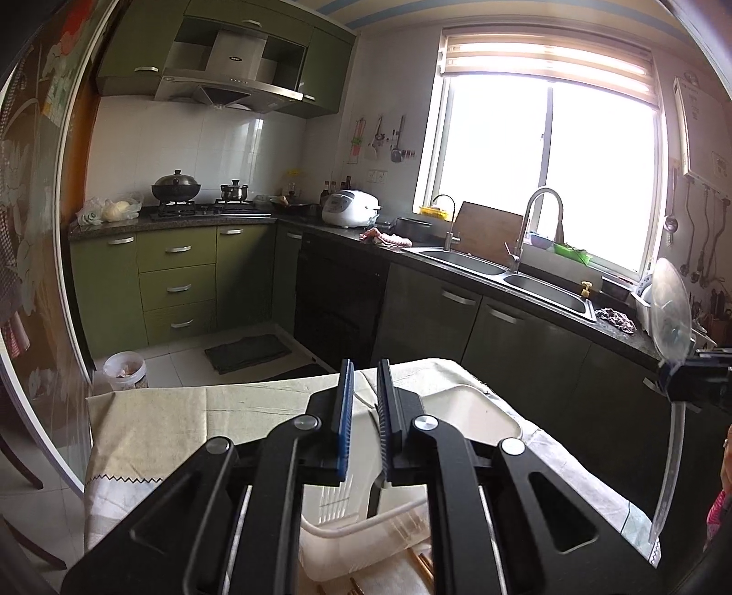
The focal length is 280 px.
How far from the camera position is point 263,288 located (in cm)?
173.4

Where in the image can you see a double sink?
(503,274)

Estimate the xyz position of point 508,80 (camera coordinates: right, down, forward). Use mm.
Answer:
(866, -1308, 1121)

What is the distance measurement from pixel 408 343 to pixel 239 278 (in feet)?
3.563

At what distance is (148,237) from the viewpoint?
1.093 metres

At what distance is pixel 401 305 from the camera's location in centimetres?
110.7

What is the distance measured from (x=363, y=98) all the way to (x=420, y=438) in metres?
2.215

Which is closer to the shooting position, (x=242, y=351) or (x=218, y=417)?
(x=218, y=417)

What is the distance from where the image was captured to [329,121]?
6.101ft

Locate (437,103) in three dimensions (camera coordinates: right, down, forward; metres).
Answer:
(0.464, -1.236, 1.416)

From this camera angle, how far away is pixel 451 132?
4.835ft

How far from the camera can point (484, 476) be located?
63mm

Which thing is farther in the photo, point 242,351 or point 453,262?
point 242,351

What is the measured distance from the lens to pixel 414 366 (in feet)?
1.613

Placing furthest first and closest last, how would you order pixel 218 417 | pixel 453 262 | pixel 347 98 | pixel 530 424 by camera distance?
pixel 347 98, pixel 453 262, pixel 530 424, pixel 218 417

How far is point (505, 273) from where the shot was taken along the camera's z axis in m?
1.098

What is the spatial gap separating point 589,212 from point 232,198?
6.836 feet

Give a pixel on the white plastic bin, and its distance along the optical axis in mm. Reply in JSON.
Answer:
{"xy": [481, 408], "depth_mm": 176}

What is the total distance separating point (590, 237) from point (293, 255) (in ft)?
5.327
